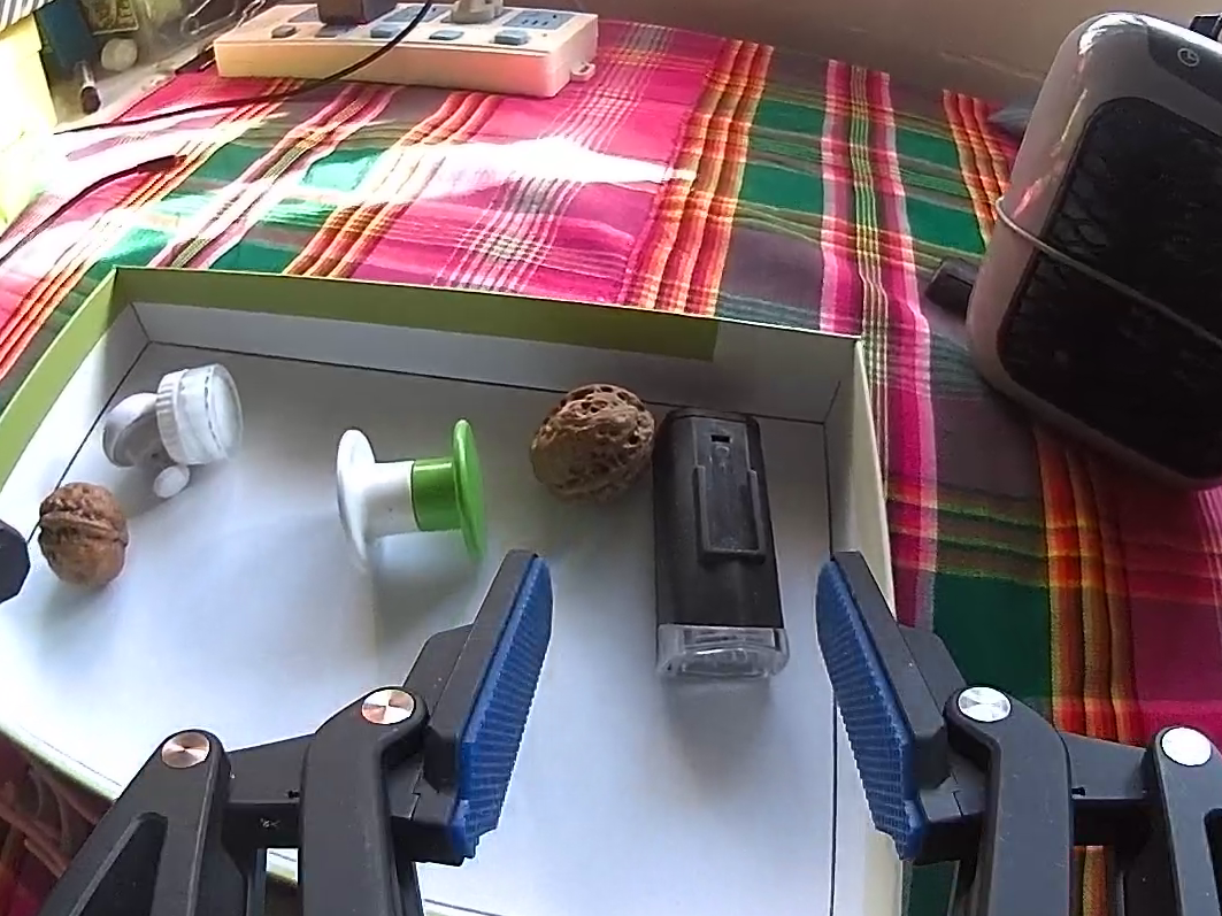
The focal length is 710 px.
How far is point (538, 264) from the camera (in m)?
0.245
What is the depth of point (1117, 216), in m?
0.156
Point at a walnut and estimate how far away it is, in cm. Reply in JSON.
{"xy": [590, 447], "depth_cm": 16.2}
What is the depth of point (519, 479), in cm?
18.2
